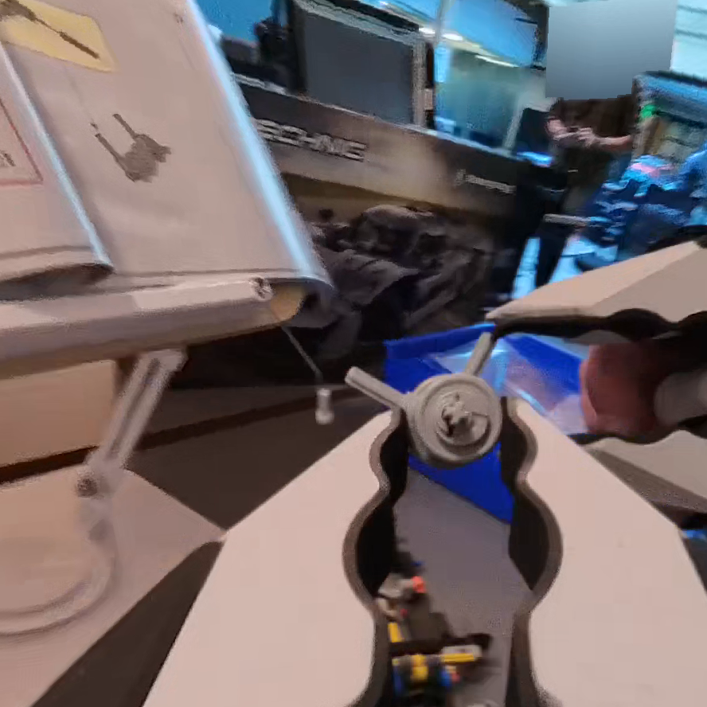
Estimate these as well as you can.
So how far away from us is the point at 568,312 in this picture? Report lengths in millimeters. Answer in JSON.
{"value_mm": 162}

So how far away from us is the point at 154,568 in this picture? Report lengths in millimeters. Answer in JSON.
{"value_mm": 391}

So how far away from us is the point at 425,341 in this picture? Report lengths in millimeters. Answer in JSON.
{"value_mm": 607}

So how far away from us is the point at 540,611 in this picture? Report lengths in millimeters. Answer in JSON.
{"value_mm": 74}

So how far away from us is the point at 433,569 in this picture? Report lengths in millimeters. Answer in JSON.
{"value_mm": 439}

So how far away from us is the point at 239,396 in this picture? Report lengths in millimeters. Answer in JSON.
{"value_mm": 642}

